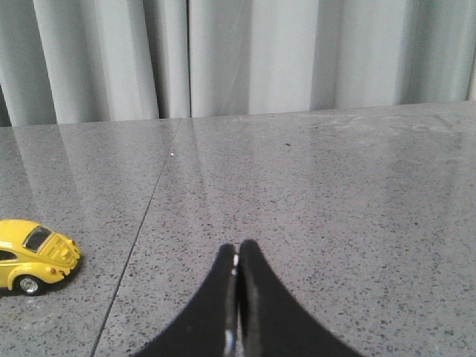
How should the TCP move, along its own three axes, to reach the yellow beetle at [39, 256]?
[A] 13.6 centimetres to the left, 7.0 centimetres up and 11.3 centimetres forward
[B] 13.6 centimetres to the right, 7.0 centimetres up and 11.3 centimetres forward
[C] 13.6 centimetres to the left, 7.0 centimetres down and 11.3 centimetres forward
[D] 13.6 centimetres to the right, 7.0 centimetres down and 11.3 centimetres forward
[C] 13.6 centimetres to the left, 7.0 centimetres down and 11.3 centimetres forward

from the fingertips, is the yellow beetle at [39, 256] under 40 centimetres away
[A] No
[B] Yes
[B] Yes

